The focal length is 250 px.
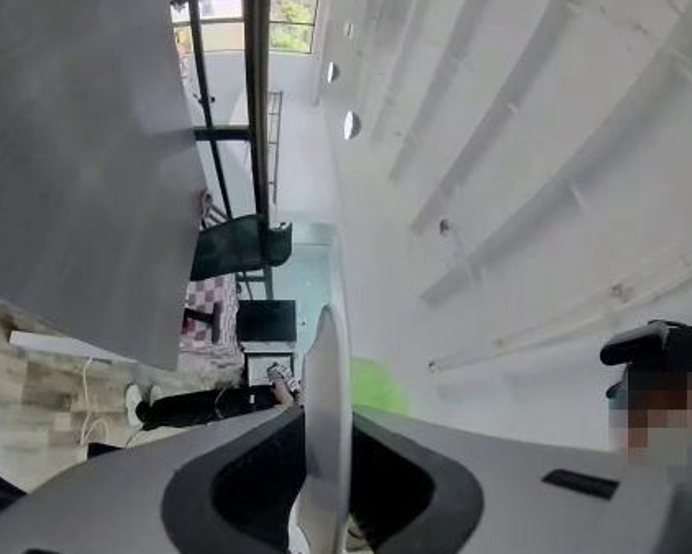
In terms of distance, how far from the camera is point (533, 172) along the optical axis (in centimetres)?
207.7

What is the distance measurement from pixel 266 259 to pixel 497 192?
2.63 meters

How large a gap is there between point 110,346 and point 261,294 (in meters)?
1.70

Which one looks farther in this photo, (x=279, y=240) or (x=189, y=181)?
(x=279, y=240)

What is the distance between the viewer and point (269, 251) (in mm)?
1217

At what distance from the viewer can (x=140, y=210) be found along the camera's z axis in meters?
0.44

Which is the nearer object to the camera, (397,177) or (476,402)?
(476,402)

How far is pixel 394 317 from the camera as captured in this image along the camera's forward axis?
3757 millimetres

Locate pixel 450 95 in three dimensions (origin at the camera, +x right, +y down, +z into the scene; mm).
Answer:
(1537, -2581, 3021)

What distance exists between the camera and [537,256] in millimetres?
2115

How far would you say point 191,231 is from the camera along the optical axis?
0.78m

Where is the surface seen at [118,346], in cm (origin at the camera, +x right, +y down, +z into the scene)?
(-42.3, 13.1, 34.4)

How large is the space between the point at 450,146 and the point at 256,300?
127.70 inches

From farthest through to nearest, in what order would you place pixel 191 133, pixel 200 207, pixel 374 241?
pixel 374 241 → pixel 200 207 → pixel 191 133

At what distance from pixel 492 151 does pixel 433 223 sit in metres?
1.34

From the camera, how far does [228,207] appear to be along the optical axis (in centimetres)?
118.8

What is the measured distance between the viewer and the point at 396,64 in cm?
372.4

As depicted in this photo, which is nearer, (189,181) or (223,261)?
(189,181)

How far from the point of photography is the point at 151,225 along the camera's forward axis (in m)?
0.50

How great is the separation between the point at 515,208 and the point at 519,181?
12.16 inches

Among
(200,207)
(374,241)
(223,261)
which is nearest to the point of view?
(200,207)

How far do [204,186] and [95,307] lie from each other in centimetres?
76.5

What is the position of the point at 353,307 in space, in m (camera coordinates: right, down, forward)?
(0.112, 0.448, 3.643)
